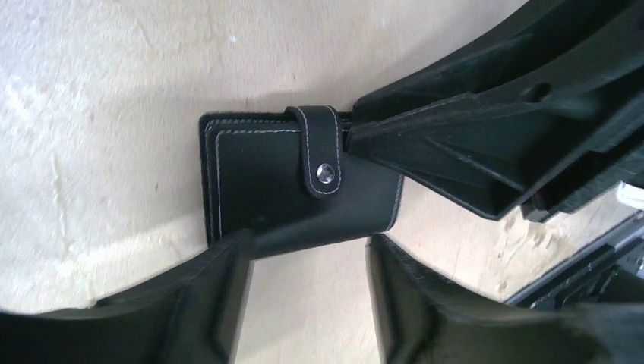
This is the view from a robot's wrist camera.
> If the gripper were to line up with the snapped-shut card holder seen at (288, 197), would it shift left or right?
Left
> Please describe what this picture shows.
A black wallet-like case with pale stitching and a snap strap lies on a light, worn surface, with black gripper parts and other dark equipment around it.
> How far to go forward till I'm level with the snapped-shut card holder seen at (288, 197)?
22 millimetres
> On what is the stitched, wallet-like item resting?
On a light-coloured, worn surface
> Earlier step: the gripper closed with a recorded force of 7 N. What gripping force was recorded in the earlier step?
7 N
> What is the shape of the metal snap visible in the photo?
Round
